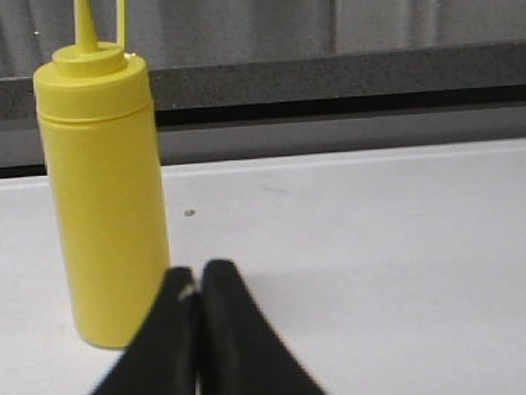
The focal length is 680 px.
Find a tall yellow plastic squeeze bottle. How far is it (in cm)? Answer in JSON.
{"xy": [94, 88], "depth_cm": 33.2}
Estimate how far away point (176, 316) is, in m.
0.09
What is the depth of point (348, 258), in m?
0.45
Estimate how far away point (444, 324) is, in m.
0.38
